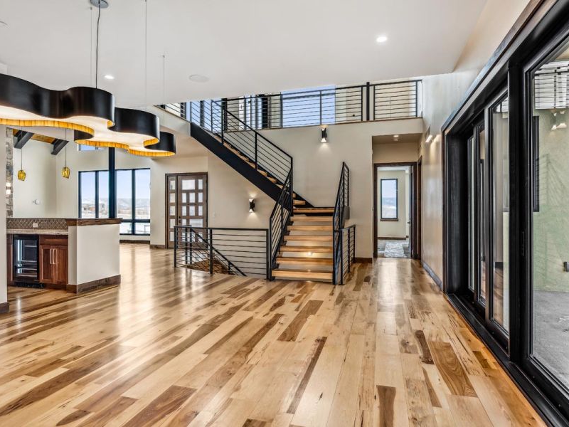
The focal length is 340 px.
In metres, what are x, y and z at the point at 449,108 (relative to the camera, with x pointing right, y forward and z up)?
(2.21, 4.52, 1.40)

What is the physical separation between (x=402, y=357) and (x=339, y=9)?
3.11 metres

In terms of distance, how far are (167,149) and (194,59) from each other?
1385 millimetres

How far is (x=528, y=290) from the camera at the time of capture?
226 centimetres

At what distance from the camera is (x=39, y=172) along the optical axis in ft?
38.6

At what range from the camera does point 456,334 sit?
317cm

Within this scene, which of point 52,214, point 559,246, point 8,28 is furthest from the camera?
point 52,214

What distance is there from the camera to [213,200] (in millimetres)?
8992

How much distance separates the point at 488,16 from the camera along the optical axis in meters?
2.99

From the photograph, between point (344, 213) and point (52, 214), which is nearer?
point (344, 213)

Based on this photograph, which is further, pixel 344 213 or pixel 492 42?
pixel 344 213

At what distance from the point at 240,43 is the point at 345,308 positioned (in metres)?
3.30

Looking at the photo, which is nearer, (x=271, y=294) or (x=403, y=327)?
(x=403, y=327)

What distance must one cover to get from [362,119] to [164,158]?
6330 millimetres

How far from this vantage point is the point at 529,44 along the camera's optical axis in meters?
2.09

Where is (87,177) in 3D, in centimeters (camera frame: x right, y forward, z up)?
(-728, 1246, 133)

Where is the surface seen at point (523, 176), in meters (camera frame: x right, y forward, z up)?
(1.63, 2.31, 0.26)

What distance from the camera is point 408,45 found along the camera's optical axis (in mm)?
3853

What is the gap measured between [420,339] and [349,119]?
7265 millimetres

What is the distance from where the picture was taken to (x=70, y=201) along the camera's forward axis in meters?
12.5

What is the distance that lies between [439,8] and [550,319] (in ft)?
9.09

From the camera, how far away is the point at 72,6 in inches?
120

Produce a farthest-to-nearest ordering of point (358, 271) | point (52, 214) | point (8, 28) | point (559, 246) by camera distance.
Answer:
point (52, 214), point (358, 271), point (8, 28), point (559, 246)
